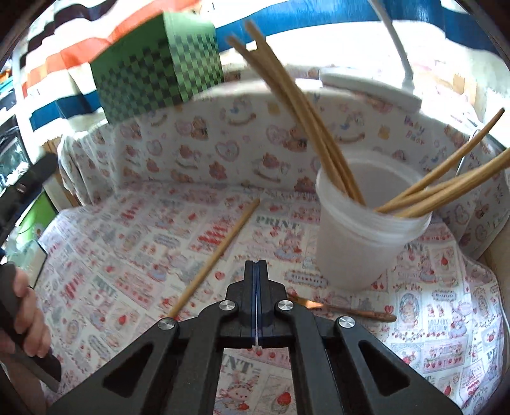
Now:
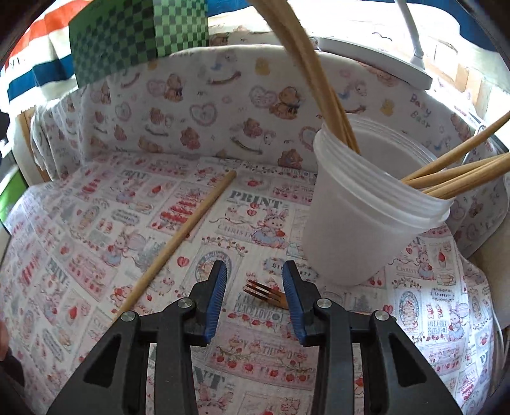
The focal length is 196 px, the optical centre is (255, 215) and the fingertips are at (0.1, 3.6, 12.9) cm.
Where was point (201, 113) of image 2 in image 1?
[225, 149]
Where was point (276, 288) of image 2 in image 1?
[294, 293]
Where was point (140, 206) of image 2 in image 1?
[179, 231]
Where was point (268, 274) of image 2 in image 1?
[288, 282]
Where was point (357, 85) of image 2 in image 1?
[355, 116]
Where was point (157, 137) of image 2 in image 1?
[187, 170]
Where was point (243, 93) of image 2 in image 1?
[260, 132]
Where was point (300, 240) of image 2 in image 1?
[314, 255]
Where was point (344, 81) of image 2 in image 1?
[343, 115]
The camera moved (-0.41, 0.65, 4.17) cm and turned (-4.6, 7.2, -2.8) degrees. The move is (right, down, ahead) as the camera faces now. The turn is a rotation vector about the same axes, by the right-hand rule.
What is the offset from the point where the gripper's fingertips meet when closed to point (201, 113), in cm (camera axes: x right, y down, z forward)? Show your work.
Same point in image 1: (225, 149)
Lens distortion: too large to triangulate
Depth: about 20.2 cm
Right of the camera: about -6.3 cm
Down from the camera: about -12.0 cm
From the fingertips = (right, down, depth) - fingertips = (-6.3, -12.0, 20.2) - (0.1, 3.6, 12.9) = (-6.4, -15.6, 7.3) cm
If I closed now, would that point be between the fingertips? no
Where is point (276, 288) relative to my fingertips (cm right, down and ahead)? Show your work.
Same point in image 1: (294, 293)
Lens distortion: too large to triangulate
Depth: about 13.9 cm
Right of the camera: about 1.6 cm
Down from the camera: about 5.5 cm
From the fingertips = (right, down, depth) - fingertips = (1.6, 5.5, 13.9) - (0.1, 3.6, 12.9) = (1.5, 1.9, 1.0) cm
If I closed now, would that point be between the fingertips? no
